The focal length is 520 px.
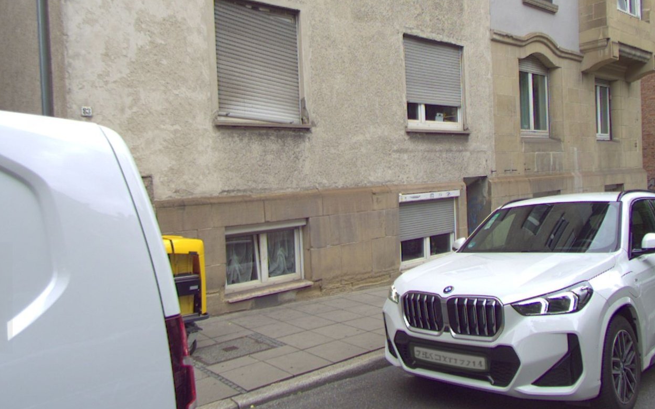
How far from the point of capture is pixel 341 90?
829cm

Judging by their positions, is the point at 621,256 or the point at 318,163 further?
the point at 318,163

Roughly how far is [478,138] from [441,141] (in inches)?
49.7

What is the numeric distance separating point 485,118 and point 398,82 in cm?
276

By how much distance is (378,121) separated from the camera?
887 cm

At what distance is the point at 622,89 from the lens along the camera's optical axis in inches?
629

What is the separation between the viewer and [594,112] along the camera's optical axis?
14528 mm

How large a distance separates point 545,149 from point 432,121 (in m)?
4.12

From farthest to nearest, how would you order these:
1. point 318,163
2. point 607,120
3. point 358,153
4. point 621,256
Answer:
point 607,120 → point 358,153 → point 318,163 → point 621,256

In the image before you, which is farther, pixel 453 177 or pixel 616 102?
pixel 616 102

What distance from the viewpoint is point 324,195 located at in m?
8.00

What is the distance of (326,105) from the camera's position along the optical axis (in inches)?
319

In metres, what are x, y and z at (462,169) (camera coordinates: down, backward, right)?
(-0.67, -10.45, 2.70)

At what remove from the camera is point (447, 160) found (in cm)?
1015

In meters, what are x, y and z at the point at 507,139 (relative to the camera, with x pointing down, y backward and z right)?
(-1.38, -11.60, 3.96)

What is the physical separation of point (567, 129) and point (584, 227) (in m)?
7.99

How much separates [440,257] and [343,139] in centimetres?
377

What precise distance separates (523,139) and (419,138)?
12.4 feet

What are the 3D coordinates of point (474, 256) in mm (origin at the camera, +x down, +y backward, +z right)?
(436, -4612, 1285)

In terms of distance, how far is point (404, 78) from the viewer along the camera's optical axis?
9.28 metres

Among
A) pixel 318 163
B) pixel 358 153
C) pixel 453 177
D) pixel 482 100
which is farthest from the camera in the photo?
pixel 482 100

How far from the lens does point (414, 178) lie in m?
9.51

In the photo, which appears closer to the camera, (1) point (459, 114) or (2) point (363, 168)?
(2) point (363, 168)
